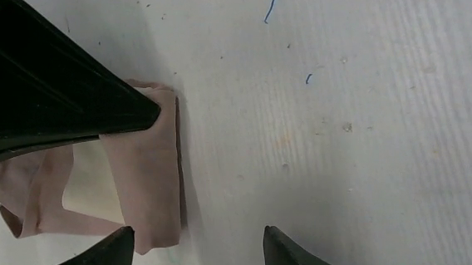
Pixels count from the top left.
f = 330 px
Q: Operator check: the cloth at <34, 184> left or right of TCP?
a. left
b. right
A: a.
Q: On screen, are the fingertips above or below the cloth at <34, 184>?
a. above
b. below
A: b.
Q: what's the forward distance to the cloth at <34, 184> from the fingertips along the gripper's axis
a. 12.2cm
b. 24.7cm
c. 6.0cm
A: c.
